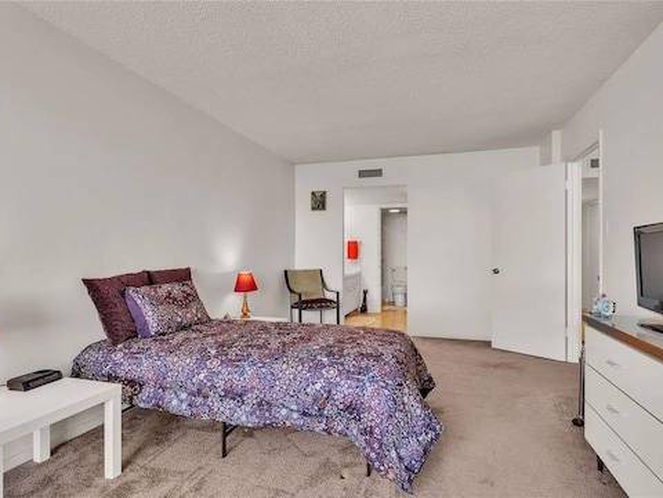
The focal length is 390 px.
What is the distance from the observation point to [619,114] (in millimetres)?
2783

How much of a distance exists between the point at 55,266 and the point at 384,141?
11.8ft

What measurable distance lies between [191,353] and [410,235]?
12.4 feet

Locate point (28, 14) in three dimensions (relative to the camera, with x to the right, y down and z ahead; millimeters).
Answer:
(-1774, -1374, 2325)

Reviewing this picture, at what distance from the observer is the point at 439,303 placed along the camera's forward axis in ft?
17.4

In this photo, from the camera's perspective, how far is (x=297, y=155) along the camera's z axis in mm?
5489

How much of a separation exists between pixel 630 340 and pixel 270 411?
175 centimetres

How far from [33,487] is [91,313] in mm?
1047

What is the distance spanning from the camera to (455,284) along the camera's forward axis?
5.24 metres

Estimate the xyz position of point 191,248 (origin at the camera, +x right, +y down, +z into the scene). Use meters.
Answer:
(-1.31, -0.01, 3.68)

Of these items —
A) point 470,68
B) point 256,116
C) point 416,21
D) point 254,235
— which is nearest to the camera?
point 416,21

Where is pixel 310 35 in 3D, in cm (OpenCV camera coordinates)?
(-13, -134, 244)

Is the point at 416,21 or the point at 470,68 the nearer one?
the point at 416,21

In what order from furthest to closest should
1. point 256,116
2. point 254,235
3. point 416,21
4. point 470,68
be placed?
point 254,235 → point 256,116 → point 470,68 → point 416,21

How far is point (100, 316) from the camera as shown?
253 centimetres

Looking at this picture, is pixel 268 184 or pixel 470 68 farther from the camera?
pixel 268 184

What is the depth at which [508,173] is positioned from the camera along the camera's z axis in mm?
4555

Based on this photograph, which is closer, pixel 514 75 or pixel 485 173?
pixel 514 75

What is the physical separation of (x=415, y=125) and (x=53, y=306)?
3542mm

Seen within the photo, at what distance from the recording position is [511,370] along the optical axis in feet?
12.5

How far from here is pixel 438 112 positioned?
3.76 m

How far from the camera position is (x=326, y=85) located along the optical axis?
3176 mm

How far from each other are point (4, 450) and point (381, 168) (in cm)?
484
